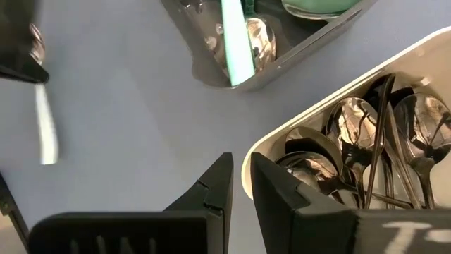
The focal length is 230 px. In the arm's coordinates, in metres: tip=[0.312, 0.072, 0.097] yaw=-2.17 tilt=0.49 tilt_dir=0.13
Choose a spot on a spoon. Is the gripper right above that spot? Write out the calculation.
Spoon: pixel (421, 112)
Where the gripper would land: (270, 151)
Offset right in the picture ≈ 0.096 m
Offset up in the picture ≈ 0.028 m
Picture right, in the arm's axes = (cos(yaw), sin(yaw)) = (cos(-2.17), sin(-2.17)) = (-0.564, -0.826)
Picture up, in the arm's axes = (-sin(yaw), cos(yaw)) = (0.826, -0.564)
Move = offset right × picture right + offset up × picture up = 0.096 × (-0.564, -0.826) + 0.028 × (0.826, -0.564) = (-0.031, -0.095) m
Goal = tip + move = (0.312, 0.072) + (-0.031, -0.095) = (0.281, -0.023) m
Length of the move = √((-0.031)² + (-0.095)²) = 0.100 m
Lined up (within 0.02 m)? 0.100 ≥ 0.02, so no
